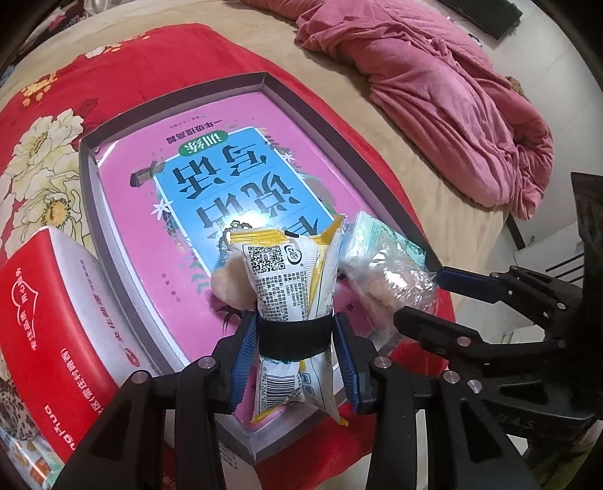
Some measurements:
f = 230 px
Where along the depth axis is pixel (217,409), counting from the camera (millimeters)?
61mm
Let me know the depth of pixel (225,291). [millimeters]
131mm
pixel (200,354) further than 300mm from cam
no
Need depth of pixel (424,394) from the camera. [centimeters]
6.1cm
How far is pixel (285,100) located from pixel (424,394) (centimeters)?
28.5cm
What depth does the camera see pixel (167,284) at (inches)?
5.8in
